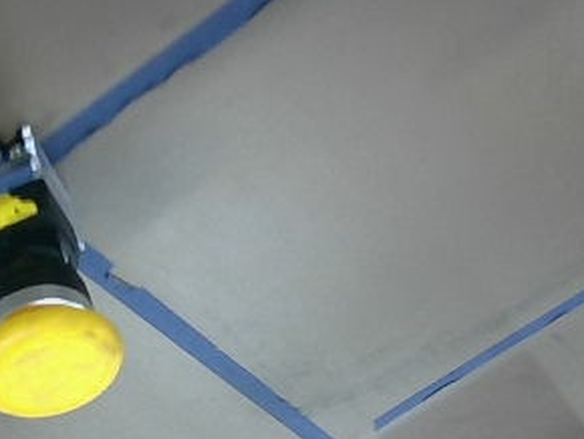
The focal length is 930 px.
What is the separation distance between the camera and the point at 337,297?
365 mm

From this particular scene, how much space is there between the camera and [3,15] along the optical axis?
25.0 cm

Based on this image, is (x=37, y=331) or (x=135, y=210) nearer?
(x=37, y=331)

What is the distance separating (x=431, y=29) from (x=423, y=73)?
0.052 feet

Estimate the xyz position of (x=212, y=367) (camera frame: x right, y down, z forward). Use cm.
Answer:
(-3.1, 5.8, 36.1)

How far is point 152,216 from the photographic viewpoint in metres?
0.308

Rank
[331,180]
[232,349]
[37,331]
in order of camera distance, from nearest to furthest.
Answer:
1. [37,331]
2. [331,180]
3. [232,349]

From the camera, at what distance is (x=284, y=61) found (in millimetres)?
293

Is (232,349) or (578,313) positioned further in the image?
(578,313)

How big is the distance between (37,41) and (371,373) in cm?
21.2

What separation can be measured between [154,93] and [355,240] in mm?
105

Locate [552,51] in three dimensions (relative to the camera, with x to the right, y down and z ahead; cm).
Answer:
(8.9, -5.8, 33.2)

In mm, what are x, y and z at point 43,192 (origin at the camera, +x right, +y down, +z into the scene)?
(-73, -8, 269)

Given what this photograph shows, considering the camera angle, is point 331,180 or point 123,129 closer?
point 123,129

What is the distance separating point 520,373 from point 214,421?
152 mm

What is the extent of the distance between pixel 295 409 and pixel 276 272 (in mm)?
80

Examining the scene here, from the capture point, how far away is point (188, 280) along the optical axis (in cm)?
33.0

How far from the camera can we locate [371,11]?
29.4 centimetres

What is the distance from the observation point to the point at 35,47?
259 mm

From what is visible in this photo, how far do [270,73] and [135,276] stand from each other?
85 millimetres

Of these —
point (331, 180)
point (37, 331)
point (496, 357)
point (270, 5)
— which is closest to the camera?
point (37, 331)

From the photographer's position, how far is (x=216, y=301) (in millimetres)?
341

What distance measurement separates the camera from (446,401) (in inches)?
17.08
